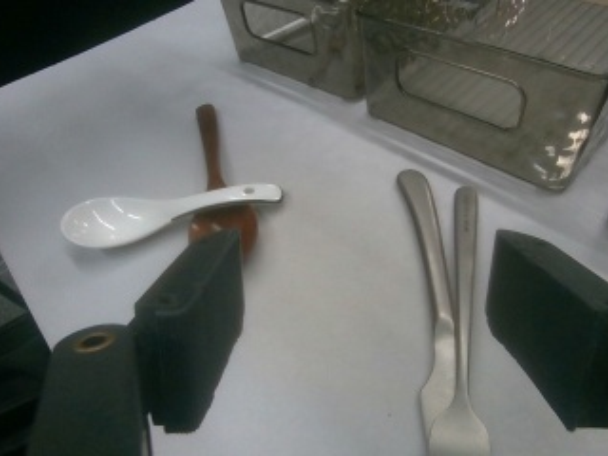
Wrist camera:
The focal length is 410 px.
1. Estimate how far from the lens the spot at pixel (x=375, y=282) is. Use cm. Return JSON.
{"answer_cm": 21.7}
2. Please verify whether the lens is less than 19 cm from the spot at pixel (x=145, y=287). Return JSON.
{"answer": false}
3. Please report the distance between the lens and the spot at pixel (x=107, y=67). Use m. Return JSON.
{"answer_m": 0.435}
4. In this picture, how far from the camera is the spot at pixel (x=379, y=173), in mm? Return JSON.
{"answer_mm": 269}
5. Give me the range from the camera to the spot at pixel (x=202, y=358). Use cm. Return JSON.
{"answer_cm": 7.4}
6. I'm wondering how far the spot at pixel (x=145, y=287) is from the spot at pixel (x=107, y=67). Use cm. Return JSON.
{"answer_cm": 29.8}
